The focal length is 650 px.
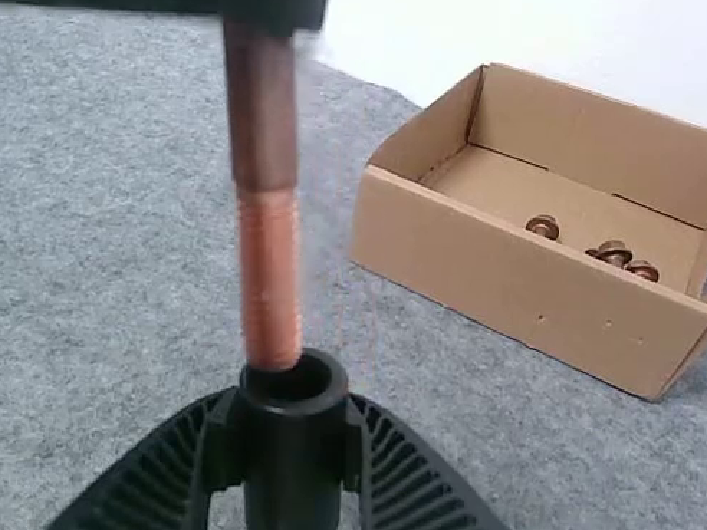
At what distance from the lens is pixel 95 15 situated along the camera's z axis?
62.4 centimetres

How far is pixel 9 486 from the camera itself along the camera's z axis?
10.43 inches

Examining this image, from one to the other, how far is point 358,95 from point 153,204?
22.4 centimetres

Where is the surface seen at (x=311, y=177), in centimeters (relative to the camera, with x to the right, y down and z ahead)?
(-3.0, -6.2, 45.9)

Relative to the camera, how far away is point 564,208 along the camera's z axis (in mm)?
466

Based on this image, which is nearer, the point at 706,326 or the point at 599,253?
the point at 706,326

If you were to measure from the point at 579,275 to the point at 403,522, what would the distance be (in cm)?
25.1

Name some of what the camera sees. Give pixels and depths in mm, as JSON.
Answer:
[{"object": "black sleeve", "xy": [290, 470], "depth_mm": 118}]

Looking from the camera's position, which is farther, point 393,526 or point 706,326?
point 706,326

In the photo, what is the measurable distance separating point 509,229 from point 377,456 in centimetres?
23.6

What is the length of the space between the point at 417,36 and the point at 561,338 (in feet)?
0.991

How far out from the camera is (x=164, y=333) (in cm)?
33.6

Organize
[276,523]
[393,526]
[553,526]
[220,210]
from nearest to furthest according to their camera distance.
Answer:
[393,526] < [276,523] < [553,526] < [220,210]

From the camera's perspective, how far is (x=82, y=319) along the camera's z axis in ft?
1.102

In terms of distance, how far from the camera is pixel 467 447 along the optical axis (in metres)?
0.308

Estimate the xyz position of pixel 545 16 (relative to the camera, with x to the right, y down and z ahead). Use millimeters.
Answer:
(135, -176, 474)

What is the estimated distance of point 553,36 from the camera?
1.564ft

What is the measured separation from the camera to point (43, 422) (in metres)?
0.289
